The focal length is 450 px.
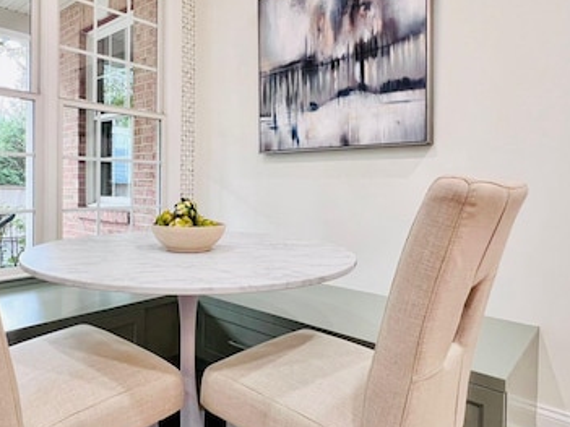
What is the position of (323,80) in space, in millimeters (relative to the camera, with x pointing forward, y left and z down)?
(2435, -183, -709)

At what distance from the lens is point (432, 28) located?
84.7 inches

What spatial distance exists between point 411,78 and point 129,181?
1779 millimetres

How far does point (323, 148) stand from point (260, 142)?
0.45 metres

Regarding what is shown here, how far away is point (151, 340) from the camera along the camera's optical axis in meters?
2.10

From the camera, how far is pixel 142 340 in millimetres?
2058

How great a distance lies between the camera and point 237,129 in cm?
289

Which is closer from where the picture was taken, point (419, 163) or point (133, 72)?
point (419, 163)

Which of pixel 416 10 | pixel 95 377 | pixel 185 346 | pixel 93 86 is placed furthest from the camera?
pixel 93 86

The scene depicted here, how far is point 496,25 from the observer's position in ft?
6.70

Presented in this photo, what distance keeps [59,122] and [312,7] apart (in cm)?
153

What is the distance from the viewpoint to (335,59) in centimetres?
239

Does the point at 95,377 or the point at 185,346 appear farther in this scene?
the point at 185,346

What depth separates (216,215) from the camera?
3053mm

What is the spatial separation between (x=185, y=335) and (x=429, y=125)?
56.3 inches

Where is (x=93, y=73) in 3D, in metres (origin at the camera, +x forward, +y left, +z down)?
(2.57, 1.19, -0.87)

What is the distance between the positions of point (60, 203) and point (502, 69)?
2.22 m

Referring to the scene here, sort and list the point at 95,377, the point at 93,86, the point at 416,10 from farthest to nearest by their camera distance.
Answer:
the point at 93,86, the point at 416,10, the point at 95,377

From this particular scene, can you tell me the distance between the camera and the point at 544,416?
6.77 ft

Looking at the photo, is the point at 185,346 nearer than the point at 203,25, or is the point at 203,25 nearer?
the point at 185,346

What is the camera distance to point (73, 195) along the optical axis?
8.31 ft

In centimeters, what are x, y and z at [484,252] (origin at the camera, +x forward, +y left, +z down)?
(100, -38, 7)

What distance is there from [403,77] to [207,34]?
4.79 feet
